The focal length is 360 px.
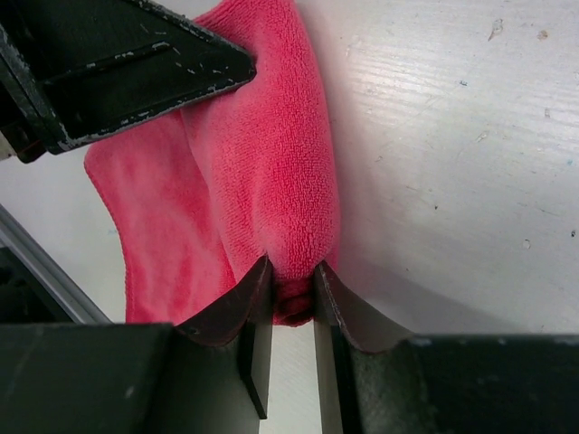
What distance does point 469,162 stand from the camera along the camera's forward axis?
0.136 m

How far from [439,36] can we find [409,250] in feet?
0.283

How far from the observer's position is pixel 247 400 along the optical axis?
0.280ft

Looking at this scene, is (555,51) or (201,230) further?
(201,230)

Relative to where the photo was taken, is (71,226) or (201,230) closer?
(201,230)

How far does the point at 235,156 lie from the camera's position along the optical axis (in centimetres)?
15.3

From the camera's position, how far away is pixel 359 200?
0.165 meters

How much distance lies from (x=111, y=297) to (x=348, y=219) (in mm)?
246

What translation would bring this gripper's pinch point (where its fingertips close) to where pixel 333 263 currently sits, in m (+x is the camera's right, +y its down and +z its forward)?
(0.018, 0.000, 0.008)

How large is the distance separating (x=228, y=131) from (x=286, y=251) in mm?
60

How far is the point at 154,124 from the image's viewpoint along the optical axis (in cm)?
21.1

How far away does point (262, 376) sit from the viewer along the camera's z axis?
0.385ft

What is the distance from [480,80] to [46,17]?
6.16 inches

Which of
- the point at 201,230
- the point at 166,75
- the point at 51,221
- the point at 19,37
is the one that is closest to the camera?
the point at 19,37

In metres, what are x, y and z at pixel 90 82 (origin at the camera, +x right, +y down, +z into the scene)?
(-0.077, -0.052, 0.131)

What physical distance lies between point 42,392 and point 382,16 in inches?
6.59

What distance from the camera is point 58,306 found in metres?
0.372

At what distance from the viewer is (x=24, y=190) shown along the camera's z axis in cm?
41.0

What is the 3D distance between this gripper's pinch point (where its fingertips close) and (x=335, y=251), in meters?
0.019

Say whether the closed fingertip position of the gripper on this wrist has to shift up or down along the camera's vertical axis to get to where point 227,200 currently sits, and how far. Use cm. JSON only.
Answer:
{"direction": "up", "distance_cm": 2.8}

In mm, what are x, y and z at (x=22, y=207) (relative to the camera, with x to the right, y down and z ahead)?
(-329, -18, 422)

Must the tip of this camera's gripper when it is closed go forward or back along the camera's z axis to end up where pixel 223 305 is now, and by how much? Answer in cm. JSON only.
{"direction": "back", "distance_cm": 5.7}

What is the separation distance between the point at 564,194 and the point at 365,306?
0.085 m

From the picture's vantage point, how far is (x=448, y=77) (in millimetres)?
137

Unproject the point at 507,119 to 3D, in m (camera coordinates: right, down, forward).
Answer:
(0.076, -0.037, 0.127)

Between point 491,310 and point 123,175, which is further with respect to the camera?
point 123,175

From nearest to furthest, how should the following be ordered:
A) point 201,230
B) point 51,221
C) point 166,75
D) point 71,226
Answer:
point 166,75
point 201,230
point 71,226
point 51,221
